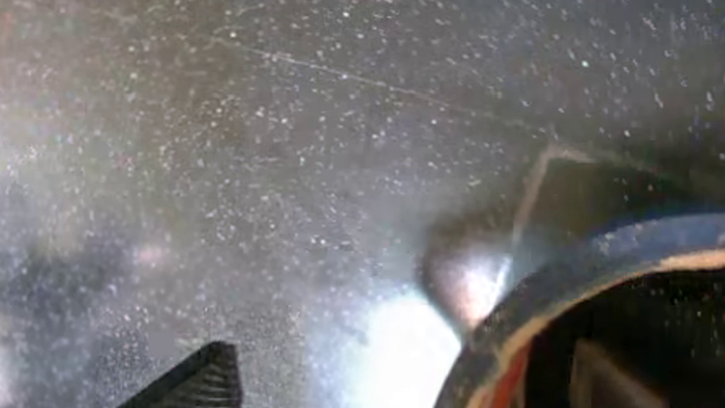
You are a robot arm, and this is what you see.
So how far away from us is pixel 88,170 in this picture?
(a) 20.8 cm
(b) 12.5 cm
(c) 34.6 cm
a
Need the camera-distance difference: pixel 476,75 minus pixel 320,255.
-2.4 cm
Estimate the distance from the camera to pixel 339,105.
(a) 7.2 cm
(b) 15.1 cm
b
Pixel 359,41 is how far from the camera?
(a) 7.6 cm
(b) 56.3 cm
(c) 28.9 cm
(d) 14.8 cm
d
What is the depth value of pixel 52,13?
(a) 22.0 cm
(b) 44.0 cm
a
